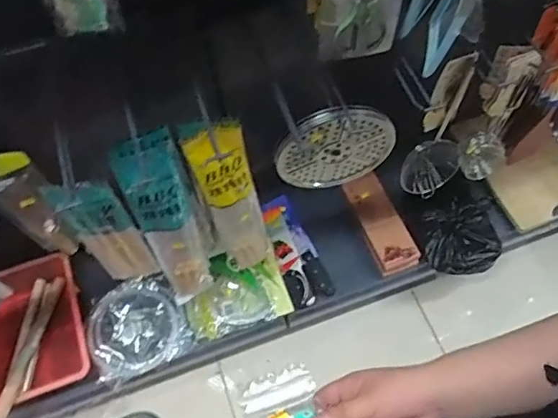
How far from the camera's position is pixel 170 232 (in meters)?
0.966

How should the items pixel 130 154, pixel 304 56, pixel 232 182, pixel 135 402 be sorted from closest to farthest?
pixel 130 154 < pixel 232 182 < pixel 304 56 < pixel 135 402

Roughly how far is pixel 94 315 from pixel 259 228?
558 mm

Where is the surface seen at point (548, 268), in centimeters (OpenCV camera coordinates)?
(86.6, 19.2, 168.4)

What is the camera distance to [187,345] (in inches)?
52.60

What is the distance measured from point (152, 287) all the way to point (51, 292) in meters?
0.239

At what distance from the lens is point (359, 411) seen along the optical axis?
1.693ft

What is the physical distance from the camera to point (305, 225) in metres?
1.448

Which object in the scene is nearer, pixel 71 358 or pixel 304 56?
pixel 304 56

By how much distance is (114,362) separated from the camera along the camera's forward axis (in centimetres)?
131.9

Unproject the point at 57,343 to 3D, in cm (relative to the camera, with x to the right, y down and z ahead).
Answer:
(-54.5, 33.3, 134.7)

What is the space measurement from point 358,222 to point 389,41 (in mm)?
694

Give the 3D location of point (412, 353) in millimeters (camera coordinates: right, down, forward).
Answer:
(390, 420, 1547)

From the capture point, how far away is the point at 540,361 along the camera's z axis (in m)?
0.483

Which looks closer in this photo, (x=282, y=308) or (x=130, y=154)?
(x=130, y=154)

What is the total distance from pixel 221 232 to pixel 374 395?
638 mm

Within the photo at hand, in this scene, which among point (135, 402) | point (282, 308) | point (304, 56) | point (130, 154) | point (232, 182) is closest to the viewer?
point (130, 154)

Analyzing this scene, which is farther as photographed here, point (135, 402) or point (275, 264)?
point (135, 402)

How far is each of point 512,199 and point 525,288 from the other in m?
0.514

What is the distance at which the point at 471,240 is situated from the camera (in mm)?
1344

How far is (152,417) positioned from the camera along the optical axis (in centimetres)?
78.1

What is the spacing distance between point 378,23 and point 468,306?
1371 mm

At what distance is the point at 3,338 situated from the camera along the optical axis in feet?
4.292
